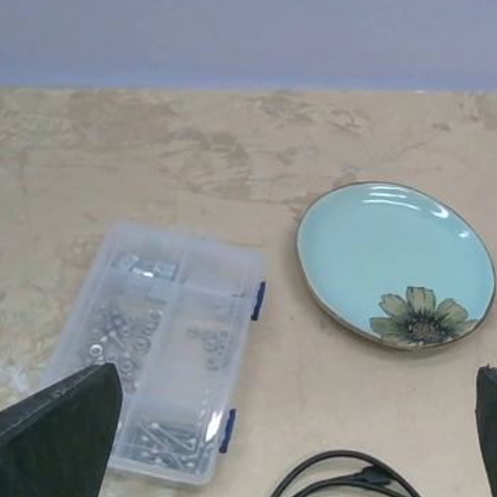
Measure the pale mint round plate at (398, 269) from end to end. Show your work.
Physical span ~ 20.1 cm
Opposite edges: (301, 218), (488, 312)
Span in the image = sqrt((488 - 301)**2 + (312 - 218)**2) = 209 px
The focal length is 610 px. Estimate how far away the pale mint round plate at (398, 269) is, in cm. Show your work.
Distance = focal length * physical span / span in the image = 610 * 20.1 / 209 = 58.7 cm
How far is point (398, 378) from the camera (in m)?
0.536
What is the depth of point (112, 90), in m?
0.672
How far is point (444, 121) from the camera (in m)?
0.765
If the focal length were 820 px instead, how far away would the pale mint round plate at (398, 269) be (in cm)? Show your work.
Distance = focal length * physical span / span in the image = 820 * 20.1 / 209 = 78.9 cm
